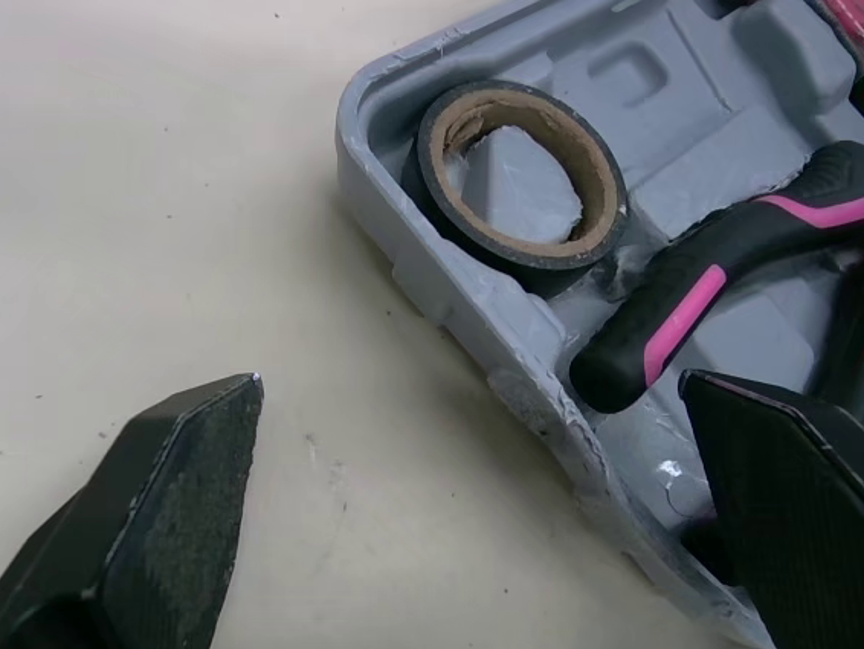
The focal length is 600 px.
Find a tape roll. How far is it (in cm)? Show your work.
Pixel: (467, 113)
Edges: (424, 117), (615, 244)
Size in pixels = √((615 − 424)² + (244 − 117)²) = 229 px
Physical size ≈ 4.1 cm
Distance = focal length × physical size ÷ size in pixels = 600 × 4.1 ÷ 229 = 10.7 cm
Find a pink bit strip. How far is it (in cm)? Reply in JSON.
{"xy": [681, 321], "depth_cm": 10.5}
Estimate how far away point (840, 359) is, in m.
0.125
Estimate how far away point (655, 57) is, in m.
0.141
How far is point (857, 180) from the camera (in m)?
0.131
